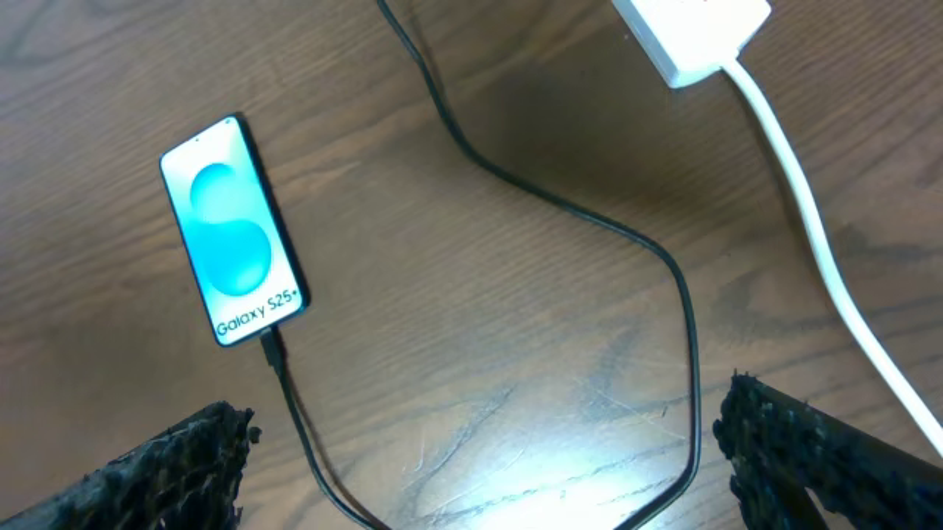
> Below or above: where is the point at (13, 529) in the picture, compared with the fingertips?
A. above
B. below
B. below
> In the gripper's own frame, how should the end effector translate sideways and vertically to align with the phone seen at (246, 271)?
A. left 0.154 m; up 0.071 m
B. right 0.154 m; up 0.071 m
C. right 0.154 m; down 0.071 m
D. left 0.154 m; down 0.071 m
D. left 0.154 m; down 0.071 m
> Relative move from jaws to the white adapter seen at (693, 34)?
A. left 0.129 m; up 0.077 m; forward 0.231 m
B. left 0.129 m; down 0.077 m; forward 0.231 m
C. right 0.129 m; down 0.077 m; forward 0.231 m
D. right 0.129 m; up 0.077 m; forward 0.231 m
D. right 0.129 m; up 0.077 m; forward 0.231 m
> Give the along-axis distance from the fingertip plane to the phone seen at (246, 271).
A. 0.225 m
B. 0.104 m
A. 0.225 m
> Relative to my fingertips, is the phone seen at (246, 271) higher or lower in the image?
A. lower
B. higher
B. higher
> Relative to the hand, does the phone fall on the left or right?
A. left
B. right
A. left
